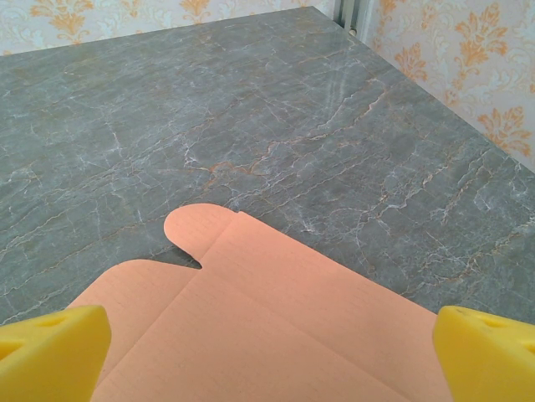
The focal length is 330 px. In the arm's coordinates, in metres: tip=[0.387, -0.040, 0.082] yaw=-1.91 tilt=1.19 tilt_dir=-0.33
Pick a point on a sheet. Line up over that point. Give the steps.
Sheet: pixel (276, 318)
Going straight down, the gripper lands at: (277, 381)
Offset right in the picture ≈ 0.000 m
Offset up in the picture ≈ 0.029 m
Picture right, in the arm's axes = (cos(yaw), sin(yaw)) = (cos(-1.91), sin(-1.91)) = (-0.333, -0.943)
Picture up, in the arm's axes = (-sin(yaw), cos(yaw)) = (0.943, -0.333)
Move = offset right × picture right + offset up × picture up = 0.000 × (-0.333, -0.943) + 0.029 × (0.943, -0.333) = (0.027, -0.010) m
New position = tip + move = (0.387, -0.040) + (0.027, -0.010) = (0.414, -0.050) m
Length of the move = √(0.027² + (-0.010)²) = 0.029 m
Lined up before moving (within 0.02 m)? 0.029 ≥ 0.02, so no
